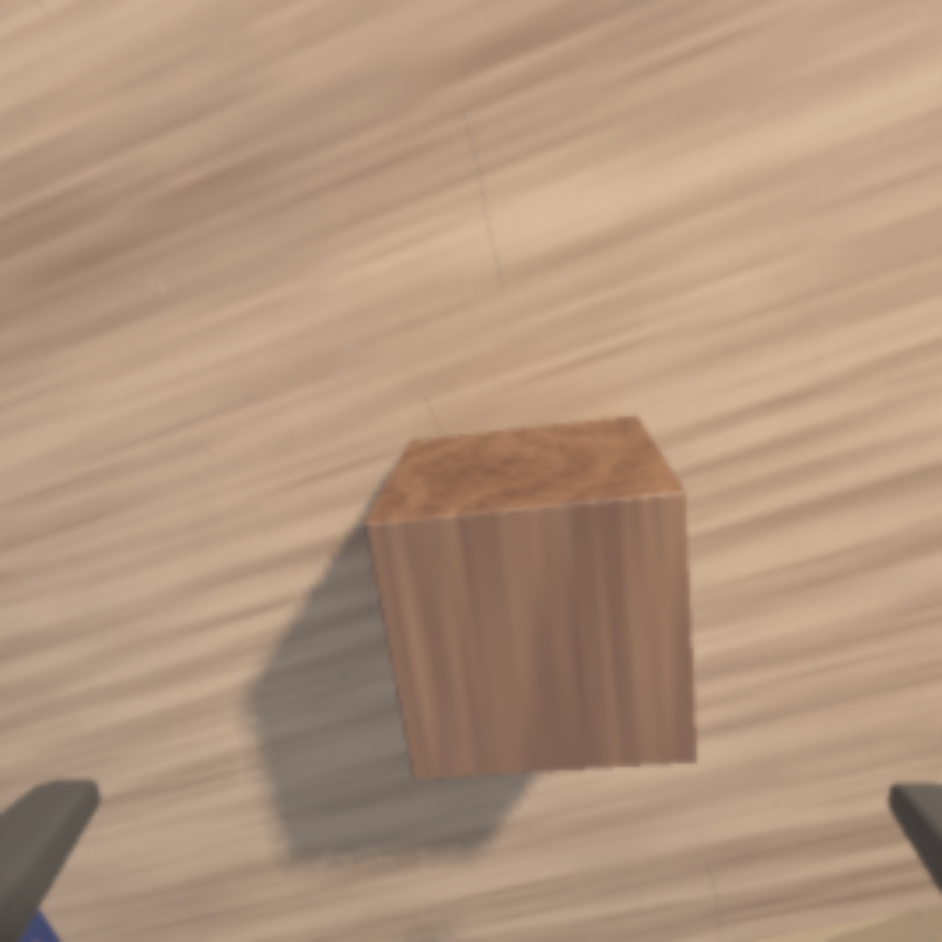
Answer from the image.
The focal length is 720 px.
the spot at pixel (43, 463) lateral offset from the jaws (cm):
left 9.7
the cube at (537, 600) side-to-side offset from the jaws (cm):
right 0.7
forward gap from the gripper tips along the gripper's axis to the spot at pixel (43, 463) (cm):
8.5
